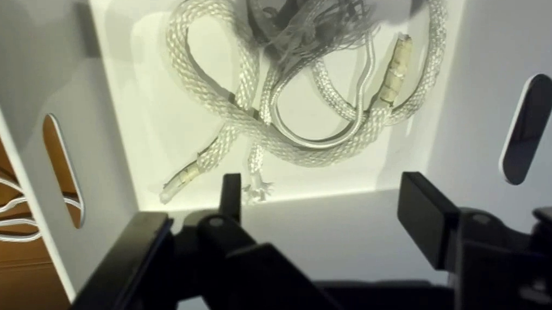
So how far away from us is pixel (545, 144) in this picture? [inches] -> 12.2in
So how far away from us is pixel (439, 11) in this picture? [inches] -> 14.8in
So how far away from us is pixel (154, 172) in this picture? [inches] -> 16.7in
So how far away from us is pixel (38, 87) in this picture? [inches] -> 10.2in
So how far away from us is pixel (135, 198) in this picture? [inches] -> 17.0in
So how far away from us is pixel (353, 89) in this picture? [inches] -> 16.1in
